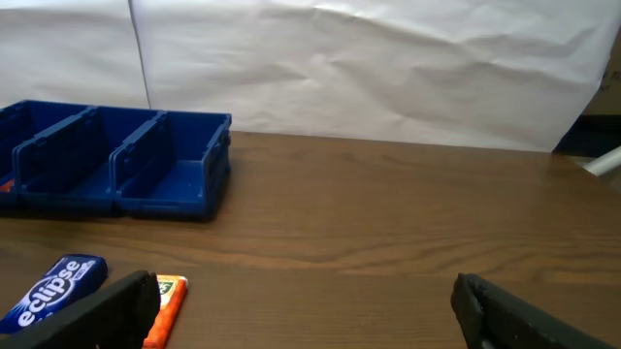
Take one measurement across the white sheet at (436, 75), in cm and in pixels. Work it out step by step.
True span ≈ 80.9 cm
Edges: (146, 75), (601, 75)
Apparent span = 601 - 146 = 455 px
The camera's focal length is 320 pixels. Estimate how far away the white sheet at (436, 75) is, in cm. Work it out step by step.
Depth = focal length · true span / apparent span = 320 · 80.9 / 455 = 56.9 cm
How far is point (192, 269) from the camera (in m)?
0.317
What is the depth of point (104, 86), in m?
0.566
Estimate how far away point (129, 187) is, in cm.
36.2
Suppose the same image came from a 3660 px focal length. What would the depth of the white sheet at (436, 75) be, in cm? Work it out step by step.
Depth = focal length · true span / apparent span = 3660 · 80.9 / 455 = 650.8 cm
